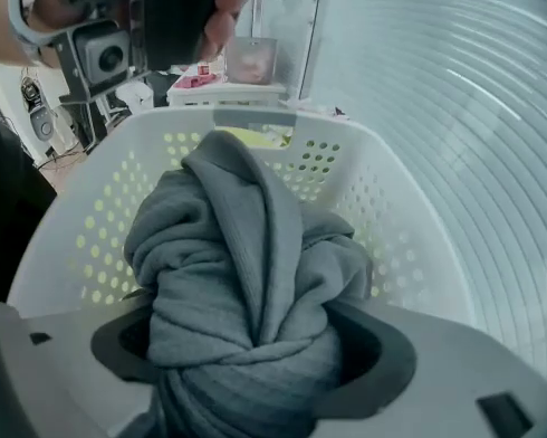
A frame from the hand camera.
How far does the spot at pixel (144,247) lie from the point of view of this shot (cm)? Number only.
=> 7.8
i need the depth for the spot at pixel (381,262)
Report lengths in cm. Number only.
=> 14.2
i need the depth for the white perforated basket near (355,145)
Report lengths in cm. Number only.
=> 16.2
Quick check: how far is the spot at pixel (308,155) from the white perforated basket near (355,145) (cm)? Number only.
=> 5.0
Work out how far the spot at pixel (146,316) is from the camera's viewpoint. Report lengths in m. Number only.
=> 0.060
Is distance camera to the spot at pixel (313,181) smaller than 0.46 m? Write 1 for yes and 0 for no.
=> 1
